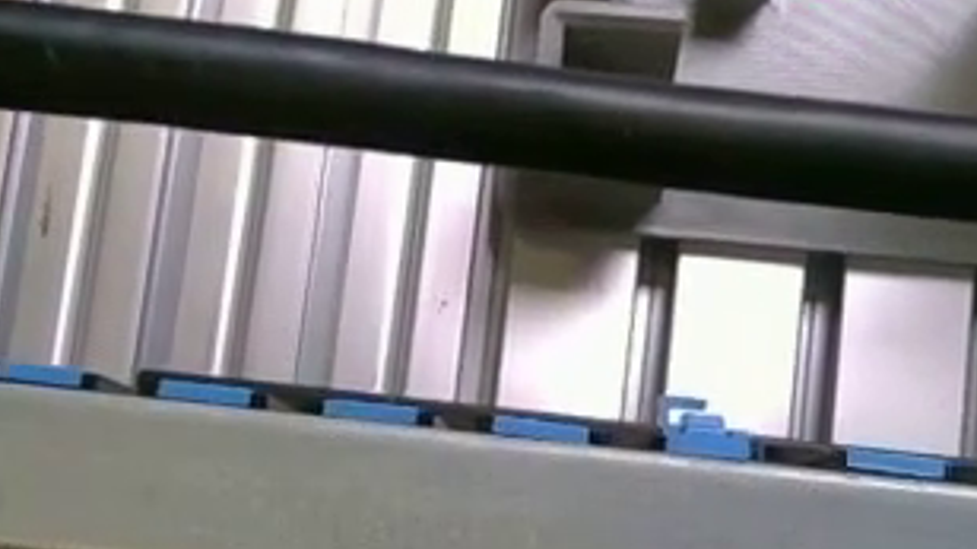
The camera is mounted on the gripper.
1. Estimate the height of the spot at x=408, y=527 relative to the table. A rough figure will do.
Approximately 18 centimetres
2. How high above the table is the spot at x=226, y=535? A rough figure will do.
Approximately 18 centimetres
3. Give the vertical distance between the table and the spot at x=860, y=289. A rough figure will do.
Approximately 0 centimetres
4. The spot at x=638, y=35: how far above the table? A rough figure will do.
Approximately 4 centimetres
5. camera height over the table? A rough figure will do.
Approximately 30 centimetres
